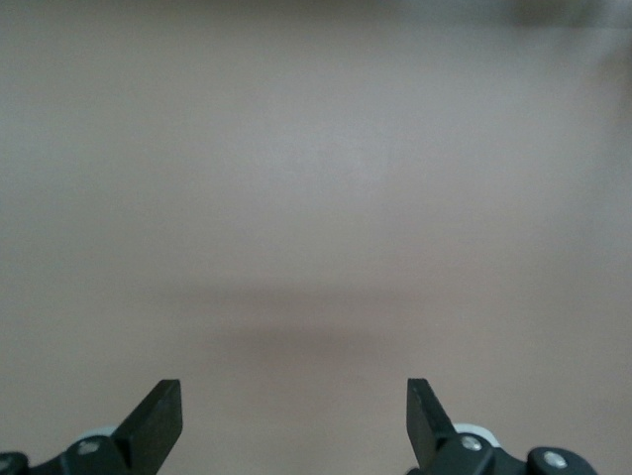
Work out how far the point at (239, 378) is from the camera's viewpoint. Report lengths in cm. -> 62.3 centimeters.
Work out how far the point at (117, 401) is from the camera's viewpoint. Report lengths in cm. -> 62.3 centimeters.
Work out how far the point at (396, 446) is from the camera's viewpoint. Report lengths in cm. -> 63.7 centimeters.
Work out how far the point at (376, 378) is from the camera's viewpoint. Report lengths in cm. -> 62.6 centimeters.
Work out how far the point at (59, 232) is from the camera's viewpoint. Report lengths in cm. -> 60.0 centimeters.
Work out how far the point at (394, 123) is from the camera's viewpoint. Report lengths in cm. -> 59.2 centimeters.
